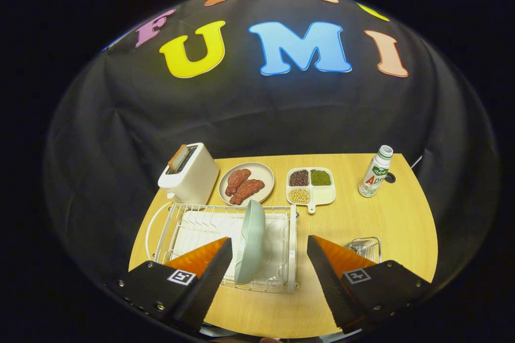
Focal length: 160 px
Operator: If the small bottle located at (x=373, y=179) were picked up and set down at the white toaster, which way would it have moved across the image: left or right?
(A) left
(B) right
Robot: (A) left
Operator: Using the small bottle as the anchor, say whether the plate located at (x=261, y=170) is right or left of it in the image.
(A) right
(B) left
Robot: (B) left
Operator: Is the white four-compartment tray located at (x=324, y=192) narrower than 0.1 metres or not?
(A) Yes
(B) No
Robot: (B) No
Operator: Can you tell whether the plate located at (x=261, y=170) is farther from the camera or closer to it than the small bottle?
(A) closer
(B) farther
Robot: (B) farther
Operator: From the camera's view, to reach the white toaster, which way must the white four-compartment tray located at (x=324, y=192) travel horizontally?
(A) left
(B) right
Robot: (A) left
